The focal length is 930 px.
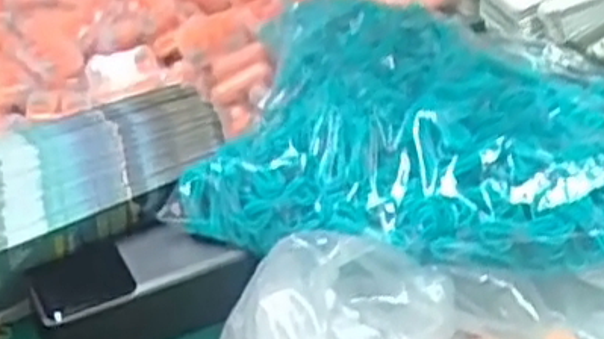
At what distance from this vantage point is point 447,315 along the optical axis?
481mm

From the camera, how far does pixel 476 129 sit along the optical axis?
1.817ft

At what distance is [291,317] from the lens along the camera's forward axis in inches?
16.25

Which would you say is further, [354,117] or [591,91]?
[591,91]

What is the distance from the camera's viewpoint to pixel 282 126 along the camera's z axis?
1.829ft

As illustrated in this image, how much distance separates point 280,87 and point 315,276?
17.2 cm

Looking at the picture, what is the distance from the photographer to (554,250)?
1.679 feet

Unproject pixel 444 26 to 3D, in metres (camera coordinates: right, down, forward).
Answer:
(0.101, -0.102, 0.662)

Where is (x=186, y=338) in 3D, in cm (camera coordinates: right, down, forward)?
(-7.0, 10.2, 56.2)

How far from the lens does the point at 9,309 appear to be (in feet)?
1.85

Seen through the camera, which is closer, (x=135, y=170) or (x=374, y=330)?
(x=374, y=330)

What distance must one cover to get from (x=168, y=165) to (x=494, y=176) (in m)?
0.19

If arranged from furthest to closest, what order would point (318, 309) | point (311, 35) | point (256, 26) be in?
point (256, 26)
point (311, 35)
point (318, 309)

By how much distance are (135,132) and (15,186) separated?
8.3 cm

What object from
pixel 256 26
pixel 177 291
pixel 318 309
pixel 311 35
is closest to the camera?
pixel 318 309

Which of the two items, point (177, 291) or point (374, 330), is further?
point (177, 291)

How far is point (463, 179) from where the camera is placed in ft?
1.72

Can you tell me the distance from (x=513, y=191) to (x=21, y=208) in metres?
0.28

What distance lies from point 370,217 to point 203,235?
10.0cm

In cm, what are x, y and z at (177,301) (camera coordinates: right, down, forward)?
(-7.3, 7.8, 54.7)

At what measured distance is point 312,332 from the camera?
0.41 m

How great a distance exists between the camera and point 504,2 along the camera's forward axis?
2.510 ft

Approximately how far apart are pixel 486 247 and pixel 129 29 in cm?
34.0
